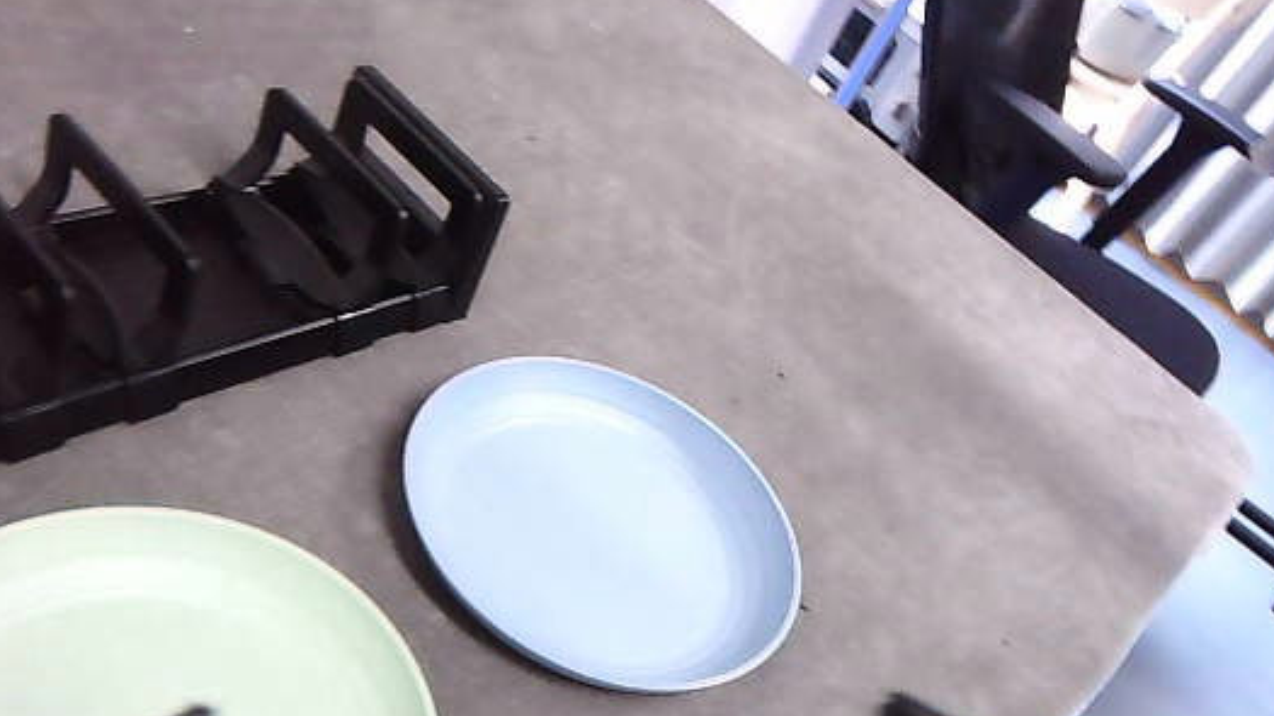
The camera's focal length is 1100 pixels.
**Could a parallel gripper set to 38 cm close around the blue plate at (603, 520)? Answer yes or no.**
Yes.

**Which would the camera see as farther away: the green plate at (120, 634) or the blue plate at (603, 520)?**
The blue plate.

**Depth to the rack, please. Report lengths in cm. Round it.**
~49 cm.

